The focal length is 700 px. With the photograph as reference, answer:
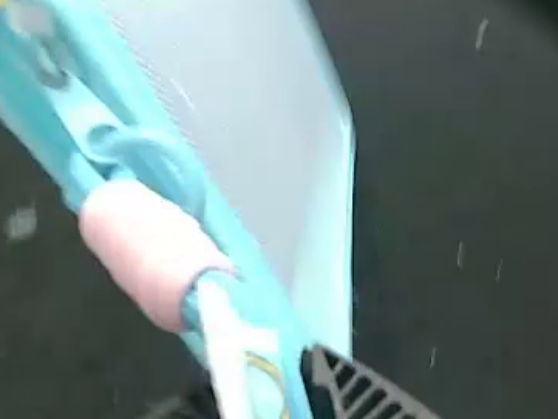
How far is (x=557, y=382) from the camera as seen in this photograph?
0.888 feet

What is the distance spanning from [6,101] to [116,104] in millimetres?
18

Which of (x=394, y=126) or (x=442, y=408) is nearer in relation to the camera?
(x=442, y=408)

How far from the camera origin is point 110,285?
27.2 cm

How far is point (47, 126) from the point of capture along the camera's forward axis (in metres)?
0.13

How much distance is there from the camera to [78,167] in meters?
0.13

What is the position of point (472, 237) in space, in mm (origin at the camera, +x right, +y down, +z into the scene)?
(87, 12, 311)

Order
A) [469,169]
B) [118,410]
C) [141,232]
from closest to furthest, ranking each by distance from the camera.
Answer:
[141,232]
[118,410]
[469,169]

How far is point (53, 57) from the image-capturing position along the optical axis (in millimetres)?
130

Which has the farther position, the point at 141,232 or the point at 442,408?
the point at 442,408

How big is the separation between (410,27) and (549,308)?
18.5 cm

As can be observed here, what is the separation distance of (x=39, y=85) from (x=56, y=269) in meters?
0.16

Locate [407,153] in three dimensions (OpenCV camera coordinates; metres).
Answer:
(0.062, -0.027, 0.337)

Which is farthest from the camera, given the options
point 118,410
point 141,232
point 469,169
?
point 469,169

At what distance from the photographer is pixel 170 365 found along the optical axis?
0.836ft

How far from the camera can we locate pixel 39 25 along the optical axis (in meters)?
0.13

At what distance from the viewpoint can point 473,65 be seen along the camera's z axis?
385 millimetres

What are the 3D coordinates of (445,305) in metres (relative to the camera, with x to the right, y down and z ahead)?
(0.070, 0.040, 0.287)

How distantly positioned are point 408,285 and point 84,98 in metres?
0.19

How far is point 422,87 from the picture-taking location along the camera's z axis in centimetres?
36.8

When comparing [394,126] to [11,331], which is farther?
[394,126]

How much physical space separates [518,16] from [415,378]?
256mm

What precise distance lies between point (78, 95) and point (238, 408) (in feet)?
0.21
